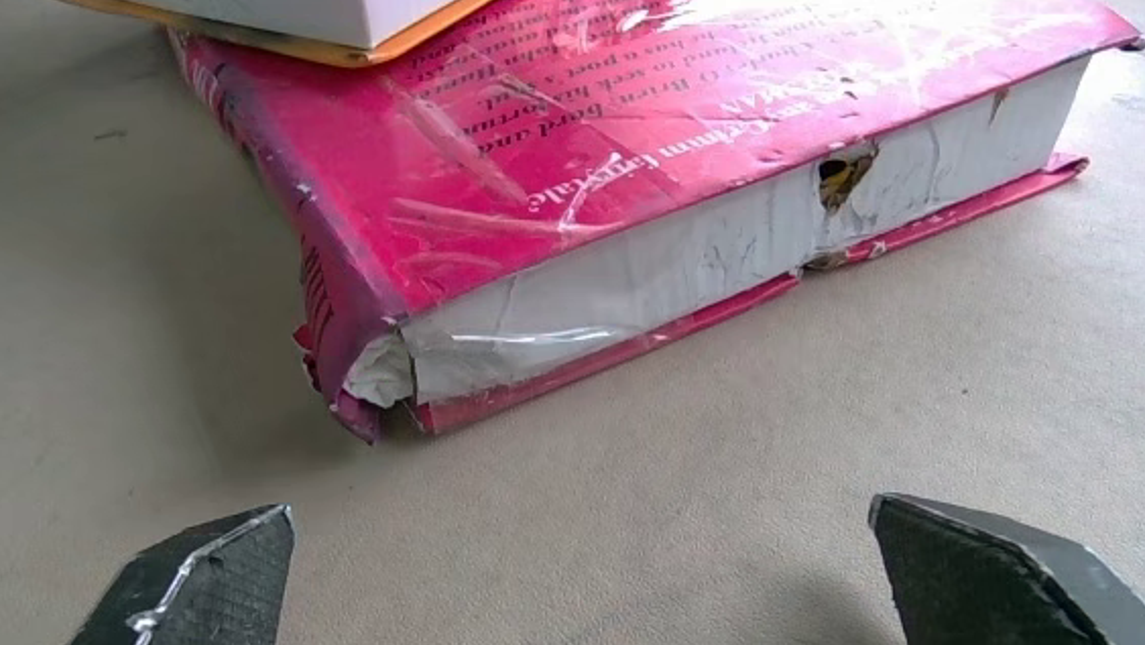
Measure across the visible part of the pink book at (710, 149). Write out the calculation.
Physical size: about 14.3 cm
Endpoints: (299, 234), (1082, 74)
Size in pixels = sqrt((1082 - 299)^2 + (234 - 74)^2) = 799 px
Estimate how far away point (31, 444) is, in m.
0.136
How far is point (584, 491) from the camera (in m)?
0.122
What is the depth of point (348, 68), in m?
0.164
